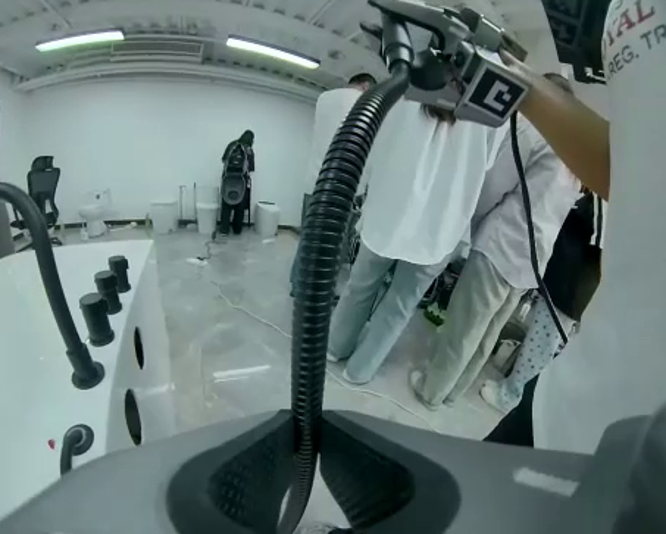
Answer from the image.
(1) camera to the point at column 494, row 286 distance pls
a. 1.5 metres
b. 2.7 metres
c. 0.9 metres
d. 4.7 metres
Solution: c
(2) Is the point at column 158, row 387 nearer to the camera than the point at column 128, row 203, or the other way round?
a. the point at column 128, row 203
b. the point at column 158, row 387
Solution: b
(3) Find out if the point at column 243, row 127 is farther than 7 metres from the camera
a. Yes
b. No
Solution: b
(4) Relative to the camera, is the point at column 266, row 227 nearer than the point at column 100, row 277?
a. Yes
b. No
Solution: b
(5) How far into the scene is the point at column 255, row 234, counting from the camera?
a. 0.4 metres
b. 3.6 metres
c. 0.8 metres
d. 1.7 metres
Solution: b
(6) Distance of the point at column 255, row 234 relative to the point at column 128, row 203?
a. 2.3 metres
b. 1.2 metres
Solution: a
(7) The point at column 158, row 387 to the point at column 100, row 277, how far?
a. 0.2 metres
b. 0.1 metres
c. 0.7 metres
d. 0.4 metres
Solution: d
